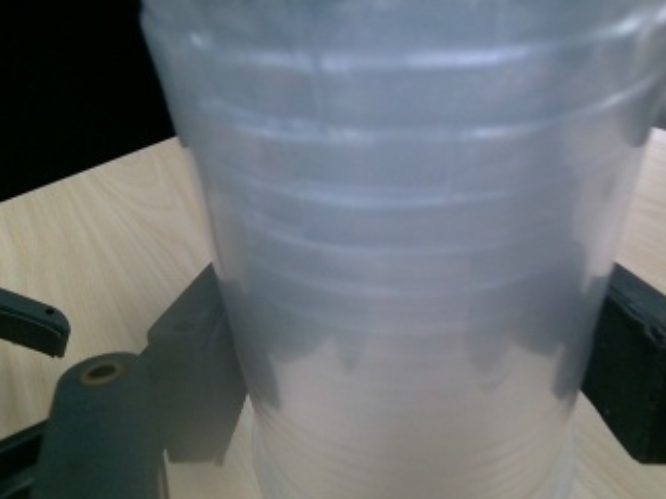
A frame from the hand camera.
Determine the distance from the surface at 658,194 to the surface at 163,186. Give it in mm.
About 372 mm apart.
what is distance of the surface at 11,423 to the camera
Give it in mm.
It's 230 mm away.
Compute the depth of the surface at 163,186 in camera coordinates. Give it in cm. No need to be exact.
38 cm from the camera.
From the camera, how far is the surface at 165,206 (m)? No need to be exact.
Depth: 0.36 m.
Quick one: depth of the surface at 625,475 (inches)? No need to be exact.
7 in, roughly.
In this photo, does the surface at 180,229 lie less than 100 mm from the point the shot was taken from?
Nope.
